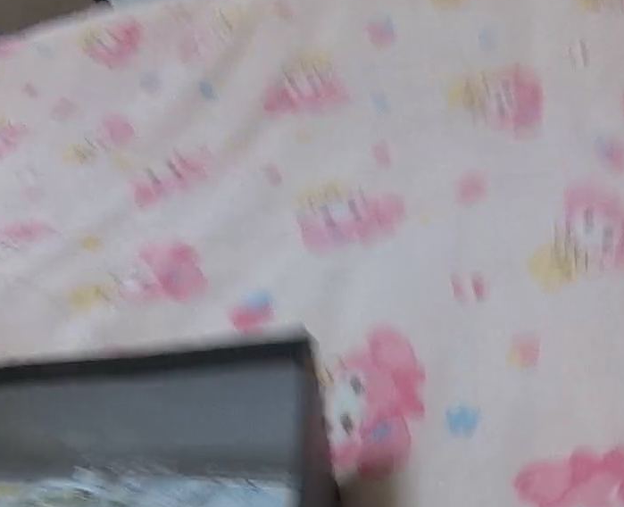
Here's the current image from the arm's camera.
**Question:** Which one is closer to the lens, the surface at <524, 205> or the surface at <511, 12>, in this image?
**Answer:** The surface at <524, 205>

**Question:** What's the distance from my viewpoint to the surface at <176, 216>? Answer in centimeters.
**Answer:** 46.3 centimeters

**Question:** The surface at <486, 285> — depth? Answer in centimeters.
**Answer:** 33.8 centimeters

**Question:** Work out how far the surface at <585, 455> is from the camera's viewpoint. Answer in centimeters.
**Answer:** 22.3 centimeters

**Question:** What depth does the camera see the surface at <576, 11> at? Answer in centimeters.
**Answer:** 48.4 centimeters

